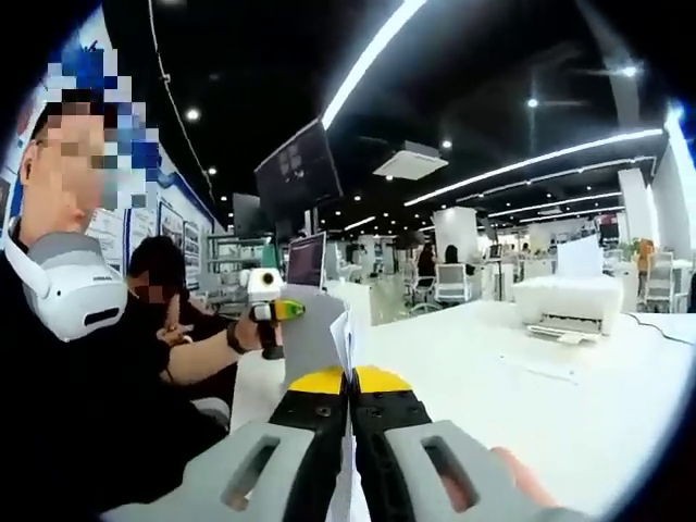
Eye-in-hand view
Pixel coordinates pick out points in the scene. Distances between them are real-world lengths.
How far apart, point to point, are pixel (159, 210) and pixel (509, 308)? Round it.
335 cm

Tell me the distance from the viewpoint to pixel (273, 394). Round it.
40 cm

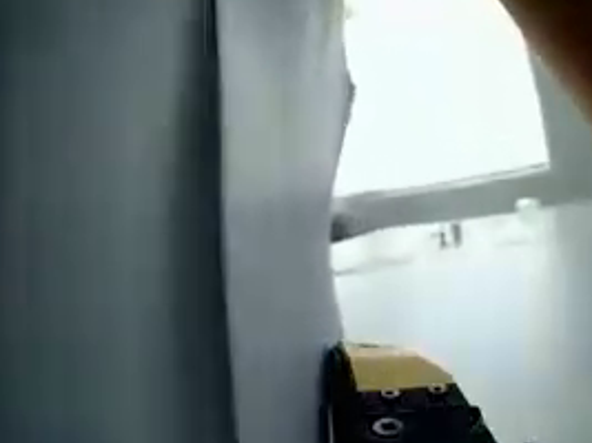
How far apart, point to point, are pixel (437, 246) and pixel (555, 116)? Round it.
127 cm

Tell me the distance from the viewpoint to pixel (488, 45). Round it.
229 cm

